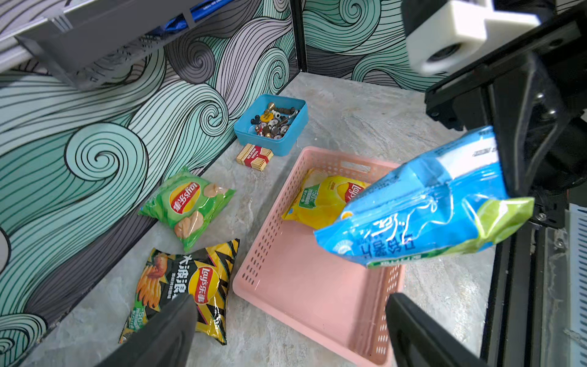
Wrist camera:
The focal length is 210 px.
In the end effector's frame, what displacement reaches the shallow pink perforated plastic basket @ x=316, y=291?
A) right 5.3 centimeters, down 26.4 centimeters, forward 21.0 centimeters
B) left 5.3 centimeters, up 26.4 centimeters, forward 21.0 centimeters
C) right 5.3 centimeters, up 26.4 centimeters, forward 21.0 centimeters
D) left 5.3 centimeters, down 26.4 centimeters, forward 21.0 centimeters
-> A
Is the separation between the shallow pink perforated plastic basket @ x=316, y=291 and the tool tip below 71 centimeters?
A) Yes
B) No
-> A
